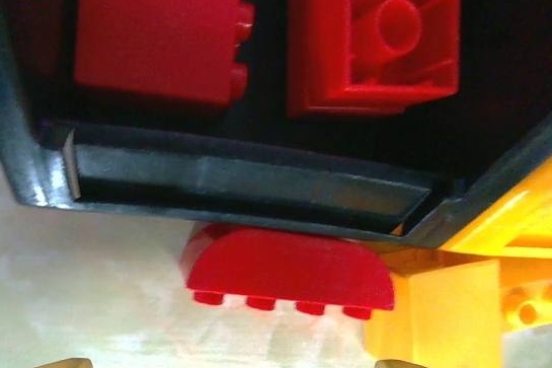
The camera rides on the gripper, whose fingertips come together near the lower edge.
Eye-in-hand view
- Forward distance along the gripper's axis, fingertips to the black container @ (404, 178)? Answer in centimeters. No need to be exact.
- Approx. 3 cm
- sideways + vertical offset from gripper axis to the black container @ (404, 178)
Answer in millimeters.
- Right: 43 mm; up: 35 mm
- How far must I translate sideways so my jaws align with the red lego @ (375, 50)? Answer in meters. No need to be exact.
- Right: 0.03 m
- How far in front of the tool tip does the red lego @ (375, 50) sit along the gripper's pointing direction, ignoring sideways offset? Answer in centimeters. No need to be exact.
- Approx. 4 cm
